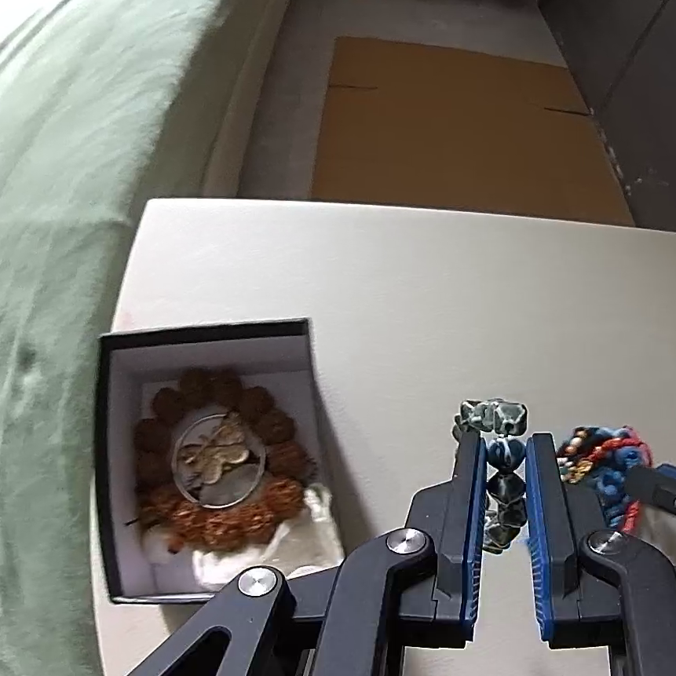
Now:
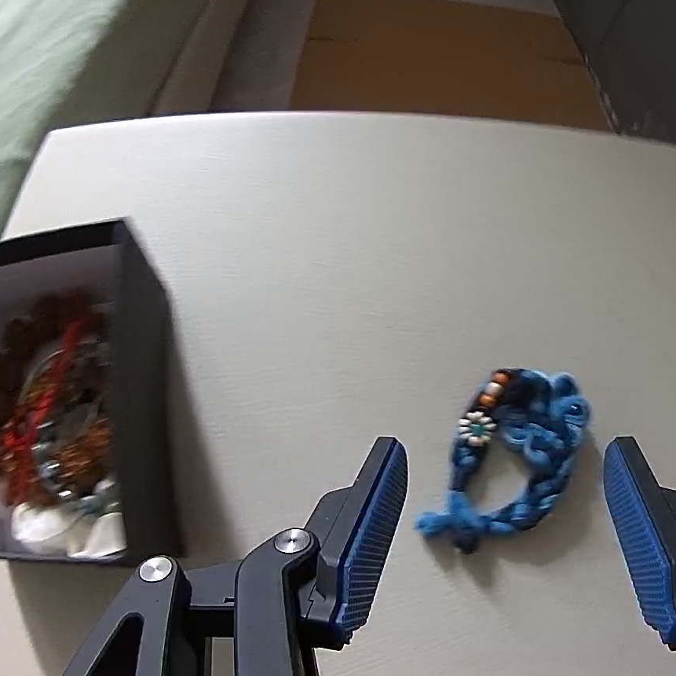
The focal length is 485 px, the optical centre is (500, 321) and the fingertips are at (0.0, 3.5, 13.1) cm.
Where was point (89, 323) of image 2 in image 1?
[244, 394]
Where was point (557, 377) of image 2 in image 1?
[618, 431]
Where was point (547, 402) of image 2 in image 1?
[613, 450]
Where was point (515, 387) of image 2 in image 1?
[592, 441]
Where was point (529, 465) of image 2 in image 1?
[602, 496]
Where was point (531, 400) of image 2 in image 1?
[602, 449]
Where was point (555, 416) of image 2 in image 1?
[619, 460]
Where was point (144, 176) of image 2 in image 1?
[246, 257]
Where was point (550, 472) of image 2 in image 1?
[618, 501]
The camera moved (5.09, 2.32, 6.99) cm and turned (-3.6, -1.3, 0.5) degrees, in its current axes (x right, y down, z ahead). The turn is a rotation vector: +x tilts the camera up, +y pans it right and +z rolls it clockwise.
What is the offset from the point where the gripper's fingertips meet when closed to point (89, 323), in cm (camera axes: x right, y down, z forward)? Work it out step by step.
In image 1: (244, 394)
Lens distortion: too large to triangulate
Depth by eye: about 14.9 cm
Right of the camera: about -17.3 cm
Down from the camera: about 0.1 cm
Offset = (right, down, depth) - fingertips = (-17.3, 0.1, 14.9) - (0.0, 3.5, 13.1) = (-17.3, -3.4, 1.8) cm
Between the fingers? no
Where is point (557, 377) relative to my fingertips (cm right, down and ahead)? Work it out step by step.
In image 1: (618, 431)
Lens distortion: too large to triangulate
Depth by eye: about 19.8 cm
Right of the camera = (x - centre x) * depth / focal length = (557 - 500) * 19.8 / 485 = 2.3 cm
Down from the camera = (y - centre y) * depth / focal length = (377 - 321) * 19.8 / 485 = 2.3 cm
Offset = (right, down, depth) - fingertips = (2.3, 2.3, 19.8) - (0.0, 3.5, 13.1) = (2.3, -1.2, 6.7) cm
Between the fingers? no
